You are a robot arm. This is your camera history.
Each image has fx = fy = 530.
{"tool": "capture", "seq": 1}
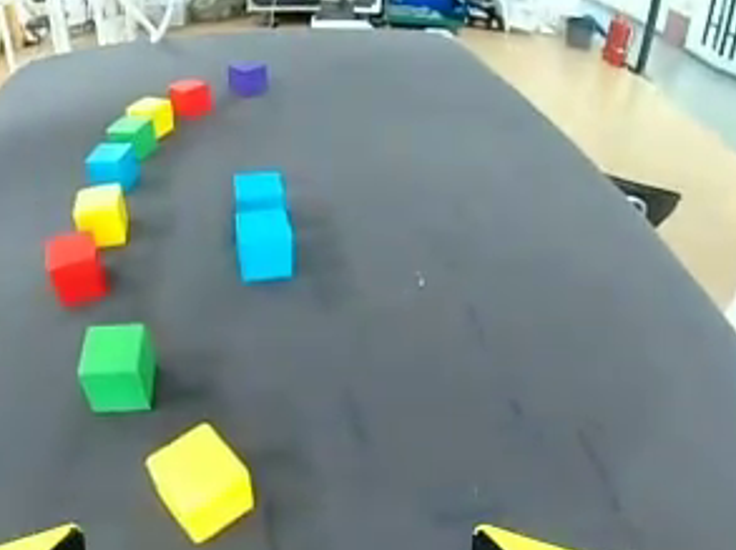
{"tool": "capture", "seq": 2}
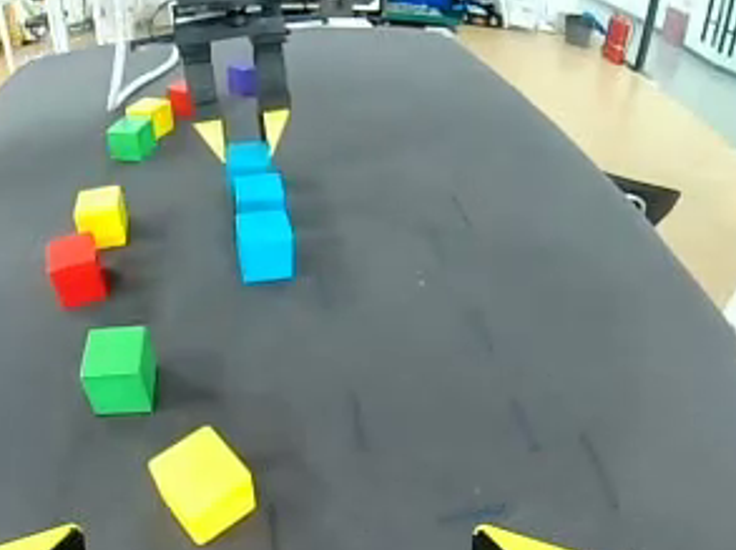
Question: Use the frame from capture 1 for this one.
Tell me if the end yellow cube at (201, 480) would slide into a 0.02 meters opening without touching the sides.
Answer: No.

